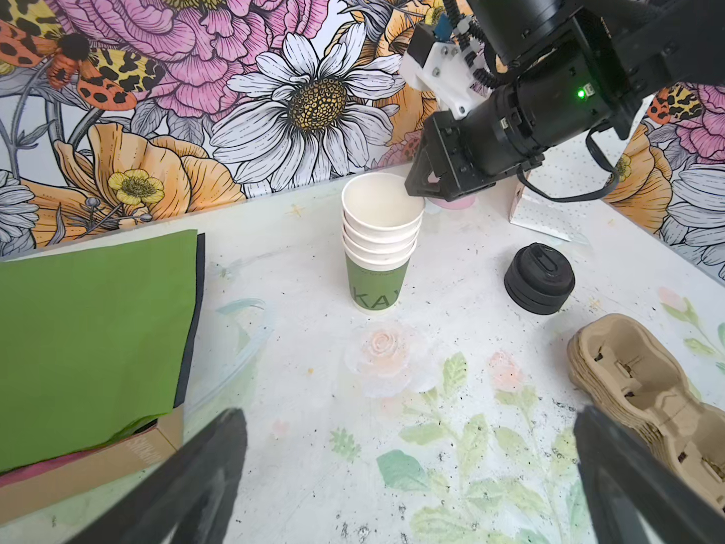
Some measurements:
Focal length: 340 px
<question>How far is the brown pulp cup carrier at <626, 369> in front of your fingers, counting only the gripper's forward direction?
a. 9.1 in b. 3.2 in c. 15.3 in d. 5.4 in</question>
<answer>a. 9.1 in</answer>
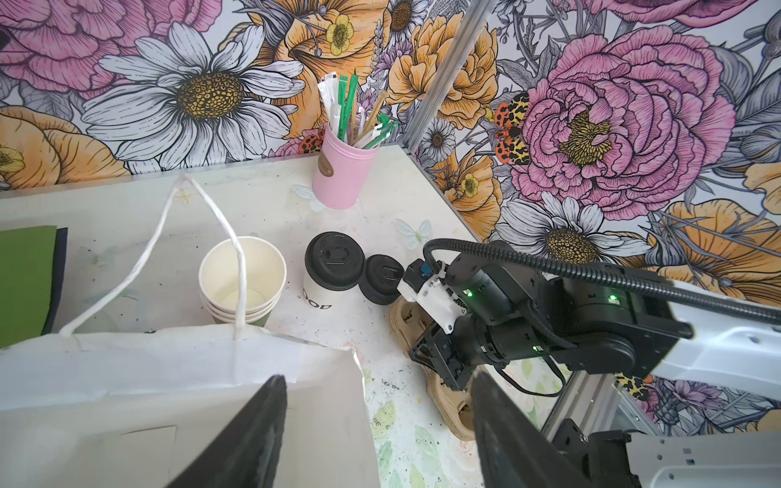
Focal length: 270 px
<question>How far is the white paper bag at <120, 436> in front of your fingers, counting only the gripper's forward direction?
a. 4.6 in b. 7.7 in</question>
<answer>a. 4.6 in</answer>
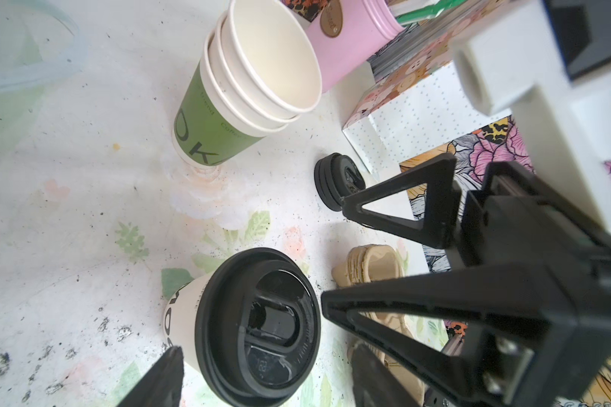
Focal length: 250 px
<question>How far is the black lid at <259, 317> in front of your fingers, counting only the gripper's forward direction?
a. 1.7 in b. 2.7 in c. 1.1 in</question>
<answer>a. 1.7 in</answer>
